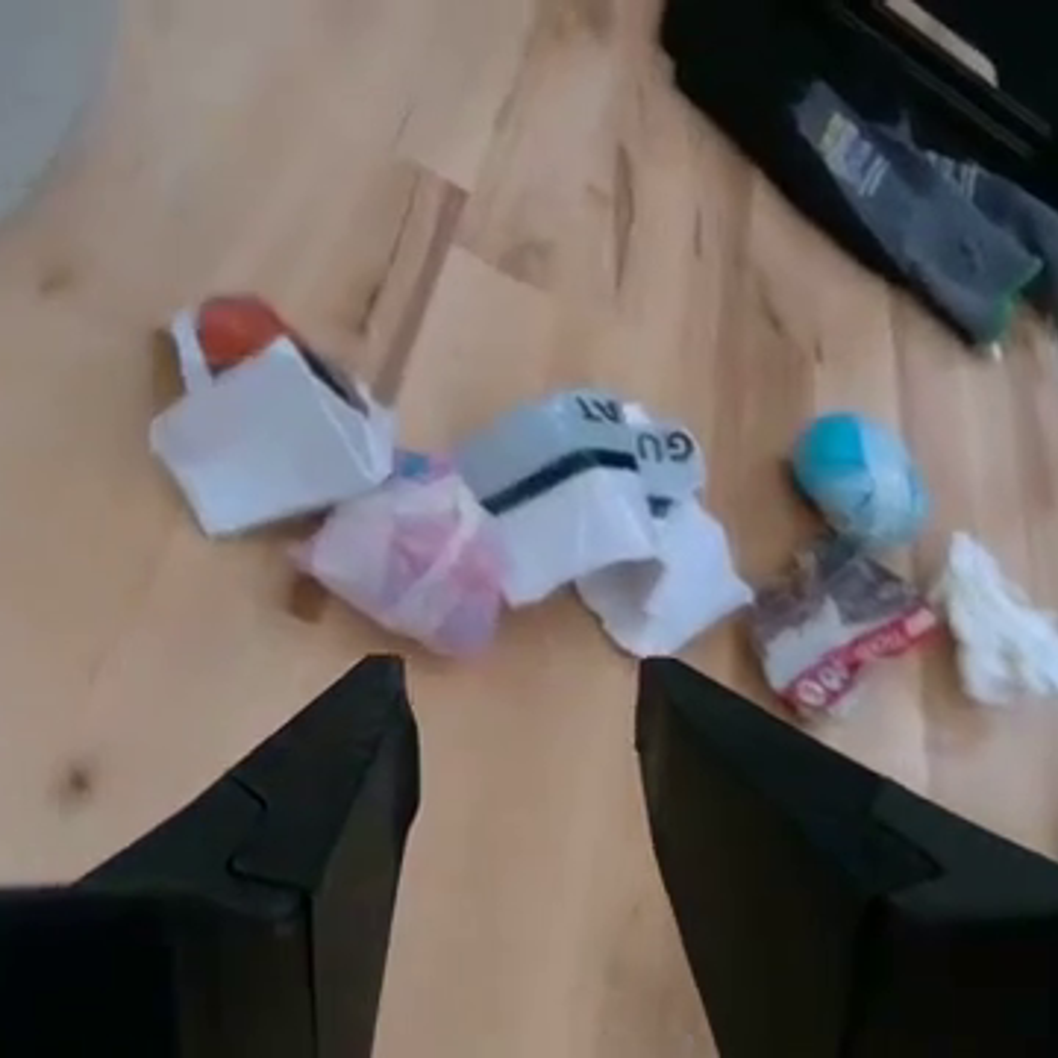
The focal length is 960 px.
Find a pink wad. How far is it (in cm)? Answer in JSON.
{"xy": [407, 559], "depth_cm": 23.8}
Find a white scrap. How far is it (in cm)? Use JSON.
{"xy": [1018, 662], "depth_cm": 34.9}
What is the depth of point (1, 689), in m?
0.206
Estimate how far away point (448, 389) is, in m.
0.309
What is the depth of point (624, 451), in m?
0.291
